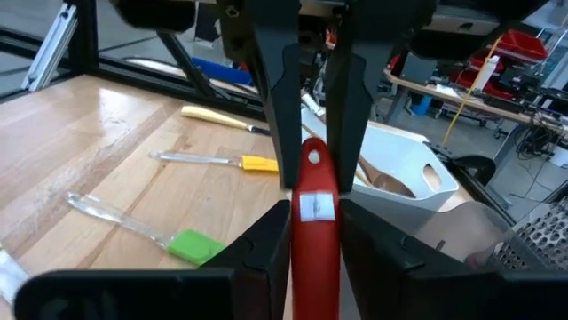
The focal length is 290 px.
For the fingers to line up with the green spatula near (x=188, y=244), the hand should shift 0.097 meters to the left.
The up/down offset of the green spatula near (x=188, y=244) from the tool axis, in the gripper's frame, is 0.103 meters down.
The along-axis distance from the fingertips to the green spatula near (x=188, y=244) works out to 0.117 meters.
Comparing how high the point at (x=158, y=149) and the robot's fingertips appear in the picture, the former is higher.
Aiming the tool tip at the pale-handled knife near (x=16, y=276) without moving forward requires 0.197 meters to the left and 0.088 meters down.
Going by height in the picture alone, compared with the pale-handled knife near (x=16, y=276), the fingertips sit higher.
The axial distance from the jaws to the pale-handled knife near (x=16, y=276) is 0.062 meters.
